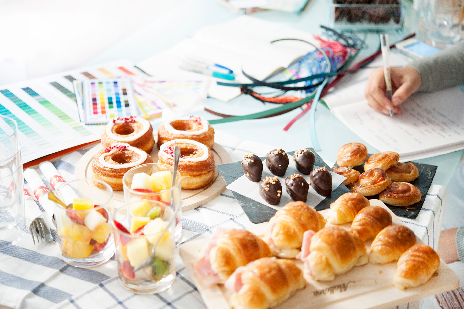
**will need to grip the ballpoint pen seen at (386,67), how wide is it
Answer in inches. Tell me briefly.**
The ballpoint pen seen at (386,67) measures 0.4 in across.

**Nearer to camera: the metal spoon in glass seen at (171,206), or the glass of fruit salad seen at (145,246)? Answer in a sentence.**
Looking at the metal spoon in glass seen at (171,206) and the glass of fruit salad seen at (145,246), what sits nearer the lens is the glass of fruit salad.

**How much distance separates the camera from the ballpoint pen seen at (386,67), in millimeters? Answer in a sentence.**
From the lens, the ballpoint pen seen at (386,67) is about 961 mm away.

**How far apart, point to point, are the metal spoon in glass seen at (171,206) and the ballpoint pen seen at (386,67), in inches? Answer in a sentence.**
The distance from the metal spoon in glass seen at (171,206) to the ballpoint pen seen at (386,67) is 19.9 in.

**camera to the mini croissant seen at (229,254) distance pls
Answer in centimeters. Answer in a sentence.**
Relative to the camera, the mini croissant seen at (229,254) sits at a depth of 56.7 cm.

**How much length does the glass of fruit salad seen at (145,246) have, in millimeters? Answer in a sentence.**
The longest side of the glass of fruit salad seen at (145,246) is approximately 92 mm.

